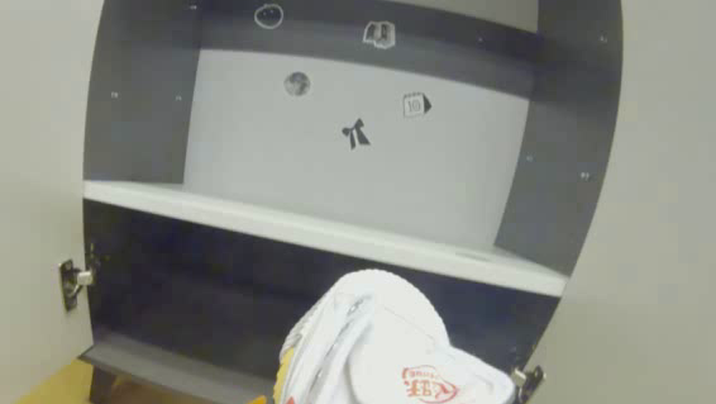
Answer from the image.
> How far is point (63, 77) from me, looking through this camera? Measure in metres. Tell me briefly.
It's roughly 0.270 metres from the lens.
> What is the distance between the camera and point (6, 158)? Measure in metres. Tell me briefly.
It's about 0.223 metres away.
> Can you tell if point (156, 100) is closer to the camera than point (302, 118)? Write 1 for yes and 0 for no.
1
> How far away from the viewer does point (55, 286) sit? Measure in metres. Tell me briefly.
Somewhere near 0.293 metres.
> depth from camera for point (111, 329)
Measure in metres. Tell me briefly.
Somewhere near 0.389 metres.
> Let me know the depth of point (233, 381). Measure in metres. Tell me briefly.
About 0.361 metres.
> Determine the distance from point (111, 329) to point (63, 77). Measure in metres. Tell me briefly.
About 0.327 metres apart.
